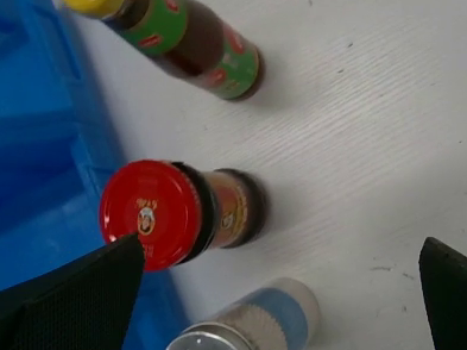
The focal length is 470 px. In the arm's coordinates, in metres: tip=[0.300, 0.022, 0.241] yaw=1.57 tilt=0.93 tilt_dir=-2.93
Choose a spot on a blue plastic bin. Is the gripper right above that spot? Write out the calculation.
Blue plastic bin: at (20, 156)
Going straight down, the gripper lands at: (372, 219)
Offset right in the picture: about -0.269 m
Offset up in the picture: about 0.050 m
Picture right, in the arm's axes = (cos(yaw), sin(yaw)) = (cos(1.57), sin(1.57)) = (0.001, 1.000)
Picture up, in the arm's axes = (-sin(yaw), cos(yaw)) = (-1.000, 0.001)
Move = offset right * picture right + offset up * picture up = -0.269 * (0.001, 1.000) + 0.050 * (-1.000, 0.001) = (-0.050, -0.269) m
Goal = tip + move = (0.300, 0.022) + (-0.050, -0.269) = (0.250, -0.247) m
Length of the move = sqrt((-0.050)^2 + (-0.269)^2) = 0.274 m
Lined up (within 0.02 m)? 0.274 >= 0.02, so no
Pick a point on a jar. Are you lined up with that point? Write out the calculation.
Jar: at (184, 211)
Going straight down, the gripper lands at: (372, 219)
Offset right in the picture: about -0.088 m
Offset up in the picture: about 0.009 m
Picture right, in the arm's axes = (cos(yaw), sin(yaw)) = (cos(1.57), sin(1.57)) = (0.001, 1.000)
Picture up, in the arm's axes = (-sin(yaw), cos(yaw)) = (-1.000, 0.001)
Move = offset right * picture right + offset up * picture up = -0.088 * (0.001, 1.000) + 0.009 * (-1.000, 0.001) = (-0.009, -0.088) m
Goal = tip + move = (0.300, 0.022) + (-0.009, -0.088) = (0.291, -0.066) m
Length of the move = sqrt((-0.009)^2 + (-0.088)^2) = 0.088 m
Lined up (within 0.02 m)? 0.088 >= 0.02, so no
